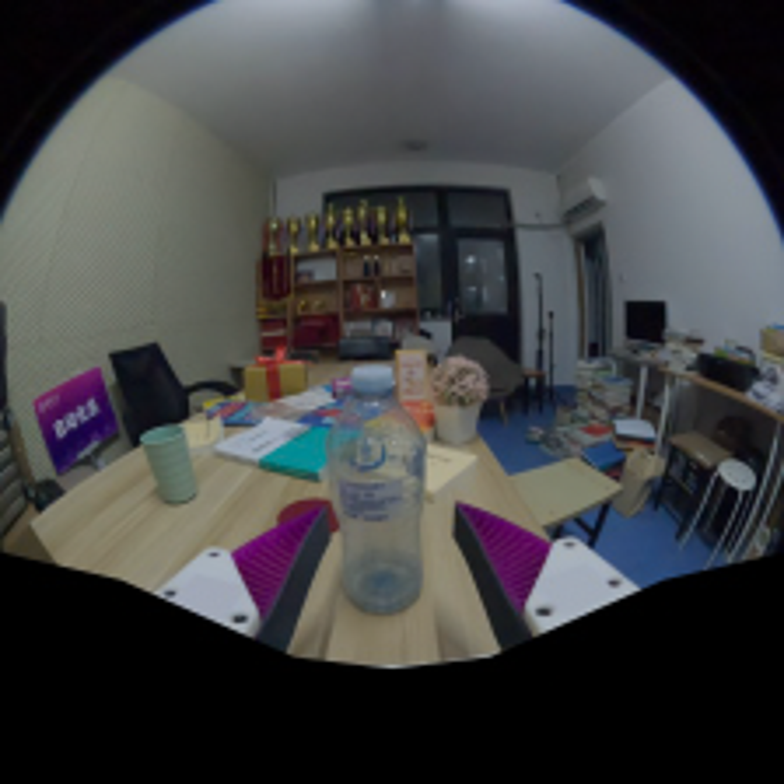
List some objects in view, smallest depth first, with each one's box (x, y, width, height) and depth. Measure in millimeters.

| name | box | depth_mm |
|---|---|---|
| clear plastic bottle | [326, 368, 101, 244] | 189 |
| green ribbed cup | [140, 424, 56, 80] | 339 |
| teal book | [259, 427, 70, 56] | 523 |
| flower pot | [434, 402, 49, 42] | 590 |
| yellow gift box | [245, 357, 63, 45] | 918 |
| black office chair | [108, 343, 130, 105] | 1336 |
| black office chair | [340, 336, 52, 24] | 2507 |

